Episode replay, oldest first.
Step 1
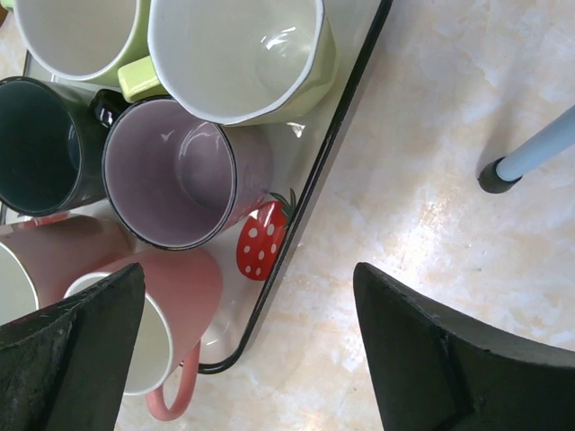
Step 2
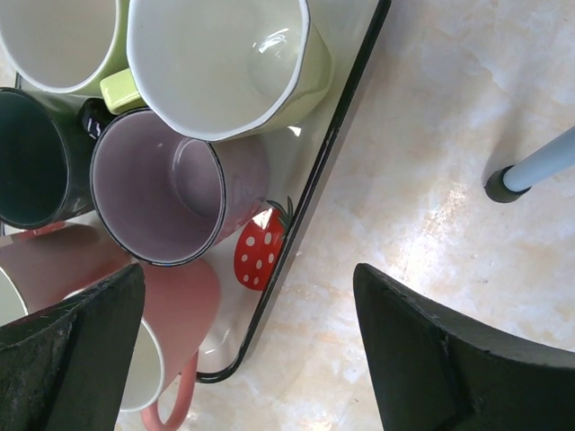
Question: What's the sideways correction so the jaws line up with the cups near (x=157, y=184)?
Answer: left 6.8 cm

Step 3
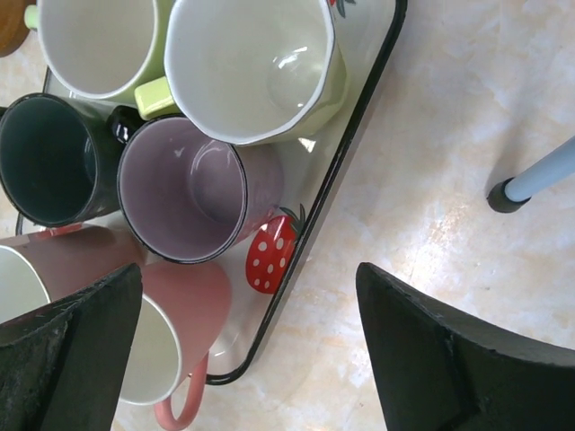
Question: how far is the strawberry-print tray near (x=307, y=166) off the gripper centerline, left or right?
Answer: right 4.0 cm

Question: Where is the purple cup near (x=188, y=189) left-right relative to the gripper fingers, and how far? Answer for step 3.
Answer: left 5.2 cm

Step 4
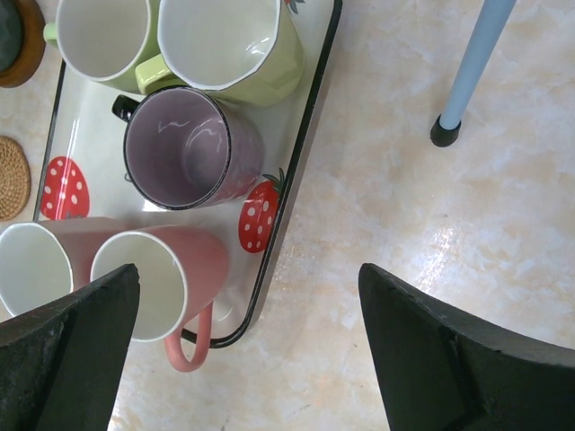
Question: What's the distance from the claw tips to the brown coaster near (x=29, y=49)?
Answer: 41.3 cm

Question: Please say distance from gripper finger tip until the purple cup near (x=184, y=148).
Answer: 23.4 cm

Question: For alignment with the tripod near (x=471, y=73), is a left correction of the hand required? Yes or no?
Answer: no

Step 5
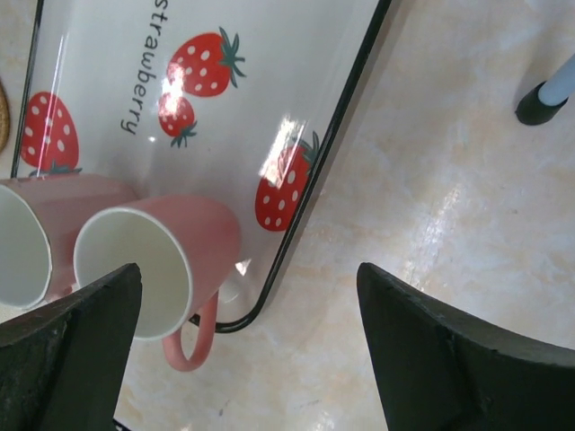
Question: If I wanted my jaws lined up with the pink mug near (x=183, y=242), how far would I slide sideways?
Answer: left 3.7 cm

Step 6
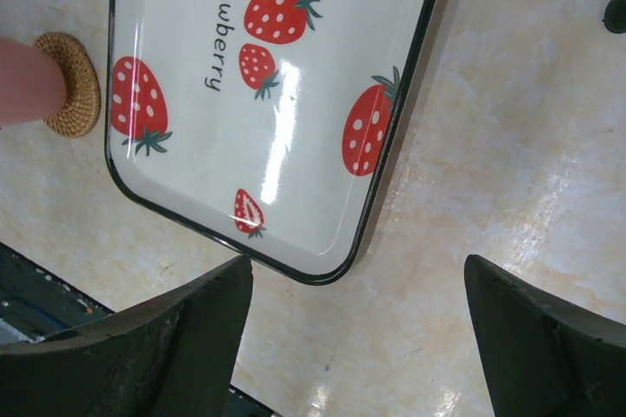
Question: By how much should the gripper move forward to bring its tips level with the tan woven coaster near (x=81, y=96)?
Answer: 24.0 cm

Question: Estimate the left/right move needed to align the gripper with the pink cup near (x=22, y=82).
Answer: left 29.0 cm

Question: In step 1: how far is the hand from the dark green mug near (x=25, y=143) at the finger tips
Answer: 23.1 cm

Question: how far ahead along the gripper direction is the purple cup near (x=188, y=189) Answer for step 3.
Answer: 13.5 cm

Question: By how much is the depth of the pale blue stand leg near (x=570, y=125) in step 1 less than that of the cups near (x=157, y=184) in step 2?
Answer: 12.1 cm

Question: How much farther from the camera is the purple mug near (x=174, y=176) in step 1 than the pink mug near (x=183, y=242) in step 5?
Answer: 8.4 cm

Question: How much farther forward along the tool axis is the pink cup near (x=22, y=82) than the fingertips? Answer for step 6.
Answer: 20.8 cm

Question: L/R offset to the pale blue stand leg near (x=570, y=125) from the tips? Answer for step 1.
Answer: right 13.2 cm

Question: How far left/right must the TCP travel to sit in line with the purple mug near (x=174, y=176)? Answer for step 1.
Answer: left 6.0 cm

